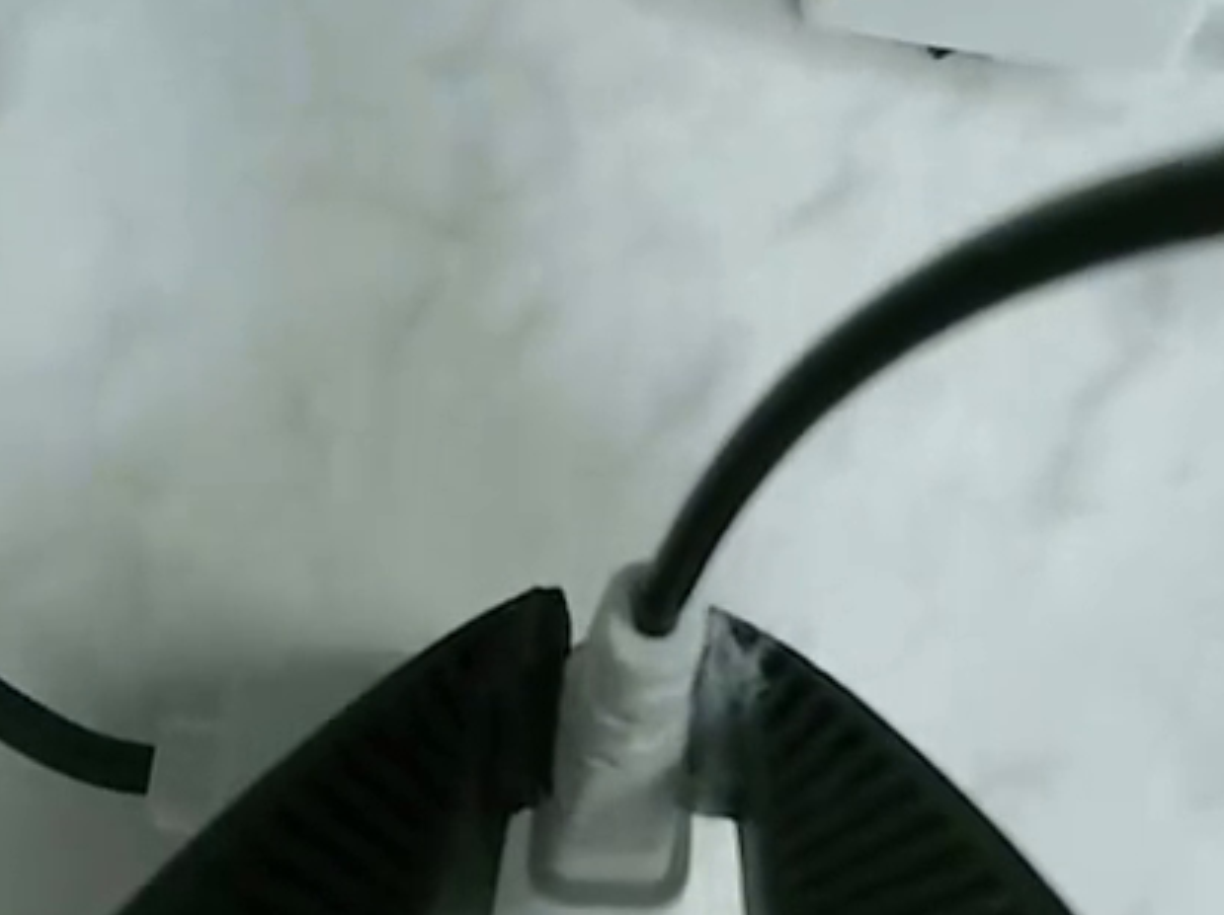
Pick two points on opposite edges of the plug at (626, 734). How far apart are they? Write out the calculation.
Physical size ≈ 1.3 cm
Edge pixels: (555, 729), (687, 740)
Size in the image = sqrt((687 - 555)^2 + (740 - 729)^2) = 132 px
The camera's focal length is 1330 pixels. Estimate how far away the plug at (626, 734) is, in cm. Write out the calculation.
Depth = focal length * physical size / size in the image = 1330 * 1.3 / 132 = 13.1 cm
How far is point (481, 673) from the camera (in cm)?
12.1
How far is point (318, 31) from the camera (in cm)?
20.3
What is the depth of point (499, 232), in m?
0.200
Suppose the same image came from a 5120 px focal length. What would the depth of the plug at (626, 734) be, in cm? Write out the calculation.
Depth = focal length * physical size / size in the image = 5120 * 1.3 / 132 = 50.4 cm
